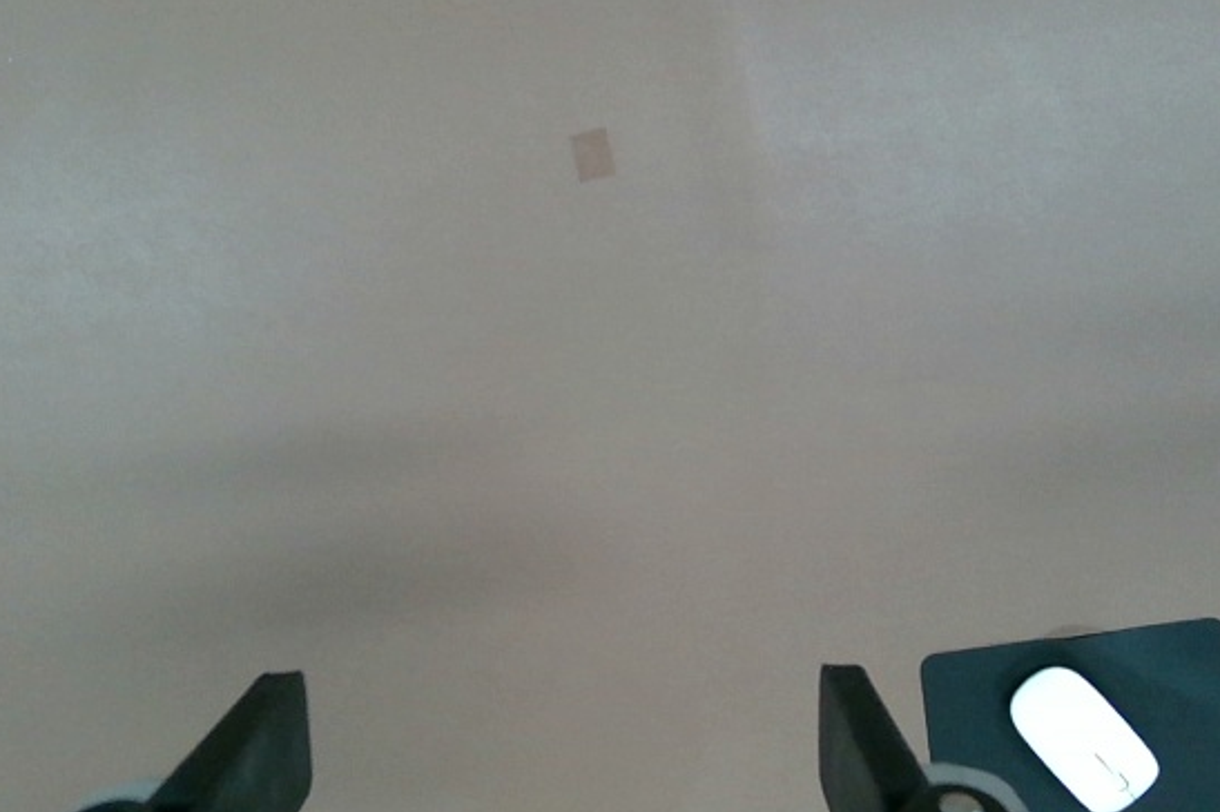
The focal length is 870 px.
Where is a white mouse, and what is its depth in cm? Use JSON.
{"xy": [1085, 739], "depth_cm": 56.1}
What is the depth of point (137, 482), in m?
0.566
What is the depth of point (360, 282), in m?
0.552
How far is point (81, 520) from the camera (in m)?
0.569
